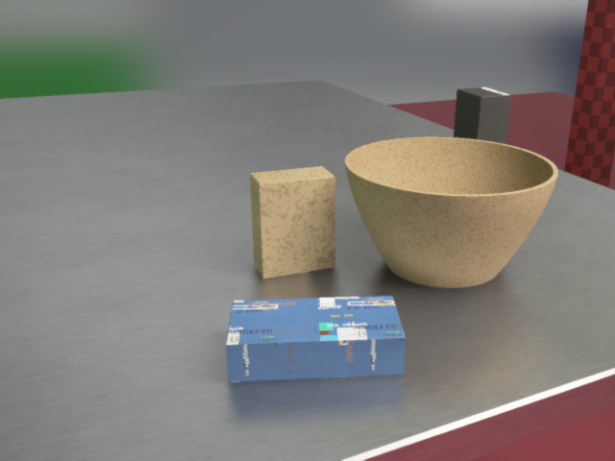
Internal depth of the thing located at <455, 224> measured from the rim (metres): 0.083 m
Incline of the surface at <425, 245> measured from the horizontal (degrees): 66°
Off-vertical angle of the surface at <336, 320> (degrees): 90°
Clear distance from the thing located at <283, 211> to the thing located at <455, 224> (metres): 0.009 m
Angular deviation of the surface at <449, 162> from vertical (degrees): 16°
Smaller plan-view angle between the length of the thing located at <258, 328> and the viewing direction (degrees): 89°
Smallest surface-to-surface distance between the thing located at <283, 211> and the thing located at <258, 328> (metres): 0.081 m
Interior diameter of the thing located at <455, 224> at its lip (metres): 0.154 m
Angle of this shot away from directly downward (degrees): 68°
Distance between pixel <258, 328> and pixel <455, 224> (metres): 0.149 m
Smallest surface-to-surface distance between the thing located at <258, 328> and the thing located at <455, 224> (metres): 0.053 m
